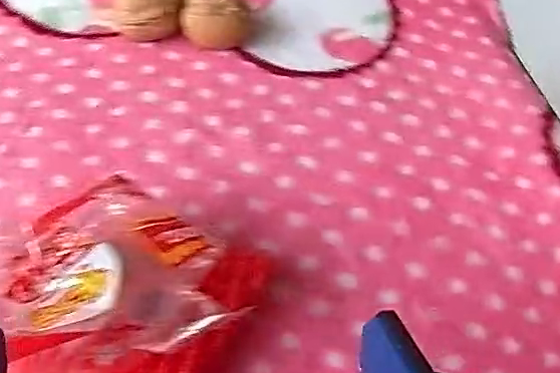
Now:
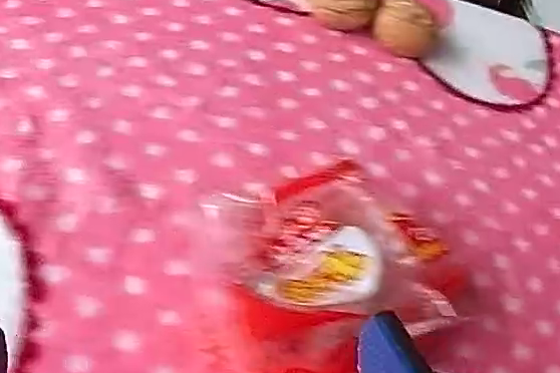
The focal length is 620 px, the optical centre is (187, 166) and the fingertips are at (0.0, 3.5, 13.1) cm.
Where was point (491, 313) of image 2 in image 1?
[320, 295]
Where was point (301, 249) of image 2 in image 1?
[57, 275]
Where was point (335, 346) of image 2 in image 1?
[110, 363]
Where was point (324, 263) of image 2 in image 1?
[75, 284]
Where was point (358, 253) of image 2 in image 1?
[102, 269]
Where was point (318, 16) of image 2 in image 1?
[126, 33]
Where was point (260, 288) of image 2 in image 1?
[11, 321]
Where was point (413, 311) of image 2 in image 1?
[181, 314]
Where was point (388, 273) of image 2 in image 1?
[128, 283]
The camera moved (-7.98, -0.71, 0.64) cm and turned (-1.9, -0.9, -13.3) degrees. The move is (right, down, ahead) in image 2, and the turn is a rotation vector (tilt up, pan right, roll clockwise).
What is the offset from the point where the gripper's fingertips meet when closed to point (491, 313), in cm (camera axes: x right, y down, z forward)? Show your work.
In image 1: (320, 295)
Lens distortion: too large to triangulate
Estimated depth ≈ 22.3 cm
Right of the camera ≈ 12.2 cm
Down from the camera ≈ 5.9 cm
Offset = (right, down, depth) − fingertips = (12.2, 5.9, 22.3) − (0.0, 3.5, 13.1) = (12.2, 2.4, 9.2) cm
Would closing now pinch that exact spot? no
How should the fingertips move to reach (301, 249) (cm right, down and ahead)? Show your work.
In image 1: (57, 275)
Lens distortion: small
Corrected for the turn = (57, 275) rotated by (1.9, 0.9, 13.3) degrees = (49, 222)
Disparity in x = 49 − 301 = -252 px
Pixels from centre = 49 − 187 = -138 px
Depth = (focal length × move right − pixels from centre × move ahead) / disparity = (620 × (-7.98) − (-138) × 0.64) / (-252) = (-4947.6 − (-88.32)) / (-252) = -4859.28 / (-252) = 19.3 cm
Right of the camera = (x − centre x) × depth / focal length = (301 − 187) × 19.3 / 620 = 3.5 cm
Down from the camera = (y − centre y) × depth / focal length = (249 − 166) × 19.3 / 620 = 2.6 cm
Offset = (right, down, depth) − fingertips = (3.5, 2.6, 19.3) − (0.0, 3.5, 13.1) = (3.5, -0.9, 6.2) cm
Would closing now pinch that exact spot? no
